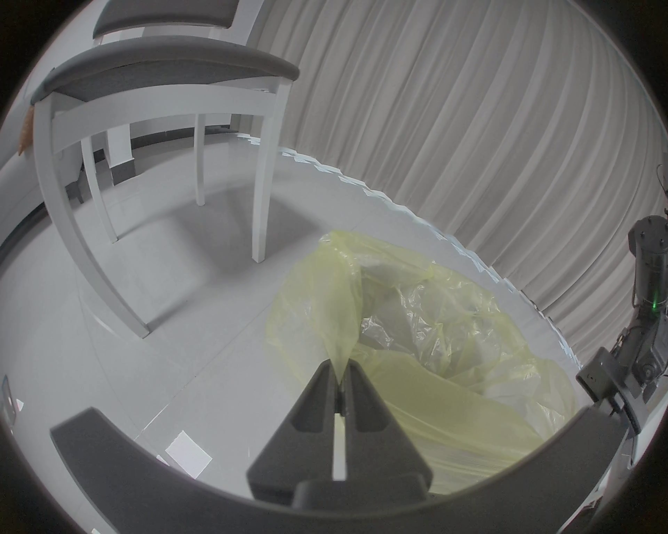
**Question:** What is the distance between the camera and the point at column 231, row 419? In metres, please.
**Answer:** 0.222 m.

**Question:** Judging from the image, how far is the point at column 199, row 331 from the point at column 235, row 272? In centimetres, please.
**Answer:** 17.2 cm.

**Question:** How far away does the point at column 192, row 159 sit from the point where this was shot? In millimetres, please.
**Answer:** 809 mm.

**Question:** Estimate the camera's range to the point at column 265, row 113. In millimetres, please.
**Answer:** 225 mm.

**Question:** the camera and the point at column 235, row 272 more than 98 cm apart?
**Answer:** No.

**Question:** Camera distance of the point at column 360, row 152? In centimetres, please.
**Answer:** 112.5 cm.

